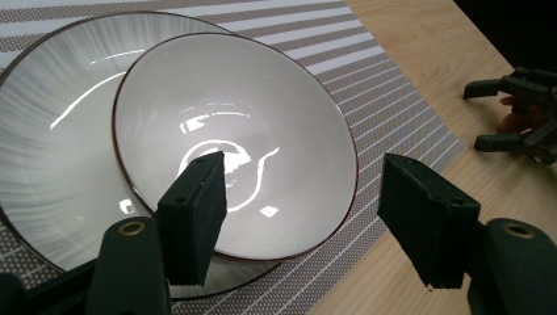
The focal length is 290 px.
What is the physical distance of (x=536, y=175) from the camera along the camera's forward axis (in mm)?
380

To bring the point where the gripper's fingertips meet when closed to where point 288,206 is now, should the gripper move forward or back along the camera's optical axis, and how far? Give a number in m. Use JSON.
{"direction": "forward", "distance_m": 0.071}

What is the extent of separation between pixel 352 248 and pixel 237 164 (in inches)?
4.12

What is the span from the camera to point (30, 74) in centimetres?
14.6

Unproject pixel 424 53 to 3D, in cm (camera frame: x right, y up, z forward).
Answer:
(21.0, 15.0, 40.7)

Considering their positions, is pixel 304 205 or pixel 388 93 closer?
pixel 304 205

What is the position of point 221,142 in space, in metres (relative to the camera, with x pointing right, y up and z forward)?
(-0.040, 0.011, 0.200)

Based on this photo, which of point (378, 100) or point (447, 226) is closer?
point (447, 226)

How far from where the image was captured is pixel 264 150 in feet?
0.683

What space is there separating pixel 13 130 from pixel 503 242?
193 millimetres

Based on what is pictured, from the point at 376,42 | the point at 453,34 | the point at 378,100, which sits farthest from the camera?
the point at 453,34

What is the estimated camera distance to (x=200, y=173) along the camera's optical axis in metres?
0.084

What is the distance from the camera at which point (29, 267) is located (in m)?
0.133

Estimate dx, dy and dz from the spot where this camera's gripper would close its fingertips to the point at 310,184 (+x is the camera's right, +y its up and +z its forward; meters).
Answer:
(0.011, -0.010, 0.071)

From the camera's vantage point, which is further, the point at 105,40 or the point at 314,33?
the point at 314,33

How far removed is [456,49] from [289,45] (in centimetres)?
33.4

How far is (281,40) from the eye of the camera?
285mm

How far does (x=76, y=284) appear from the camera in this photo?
0.198 feet

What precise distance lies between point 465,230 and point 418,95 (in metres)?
0.319

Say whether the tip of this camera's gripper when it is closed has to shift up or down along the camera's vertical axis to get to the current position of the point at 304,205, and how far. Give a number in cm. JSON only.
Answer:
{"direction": "down", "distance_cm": 2.2}

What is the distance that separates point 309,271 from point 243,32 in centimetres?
21.6

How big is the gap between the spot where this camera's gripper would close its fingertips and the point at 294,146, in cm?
9.1

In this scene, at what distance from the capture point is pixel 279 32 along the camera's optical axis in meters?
0.289

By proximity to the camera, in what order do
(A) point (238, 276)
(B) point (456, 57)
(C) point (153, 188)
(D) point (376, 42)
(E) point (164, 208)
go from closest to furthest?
1. (E) point (164, 208)
2. (A) point (238, 276)
3. (C) point (153, 188)
4. (D) point (376, 42)
5. (B) point (456, 57)

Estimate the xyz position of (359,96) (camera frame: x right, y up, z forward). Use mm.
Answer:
(83, 64, 295)

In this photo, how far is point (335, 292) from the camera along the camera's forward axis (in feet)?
0.625

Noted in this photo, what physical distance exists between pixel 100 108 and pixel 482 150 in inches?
15.27
